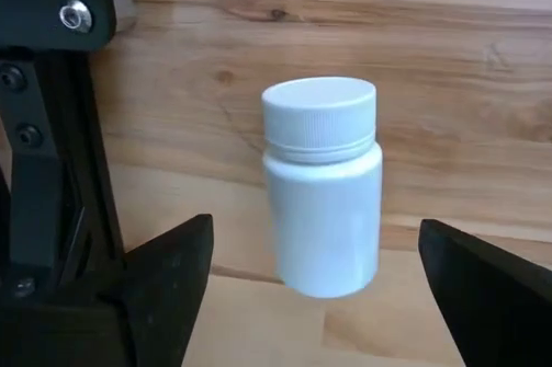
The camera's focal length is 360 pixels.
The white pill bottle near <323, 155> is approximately 37 millimetres in width.
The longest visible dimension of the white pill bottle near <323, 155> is 76 millimetres.
